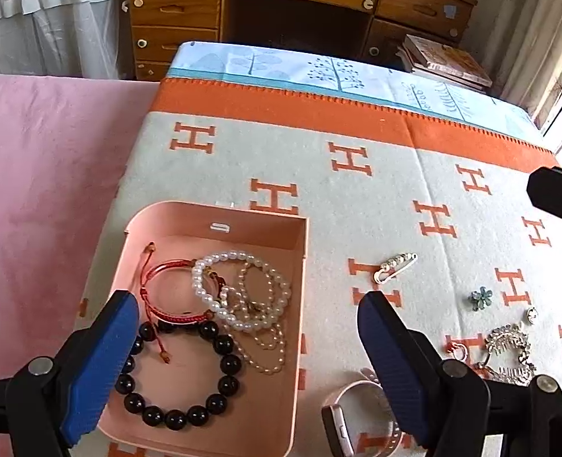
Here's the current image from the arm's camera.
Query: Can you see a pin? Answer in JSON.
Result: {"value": true}
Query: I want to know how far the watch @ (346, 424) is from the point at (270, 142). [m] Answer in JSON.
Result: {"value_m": 0.288}
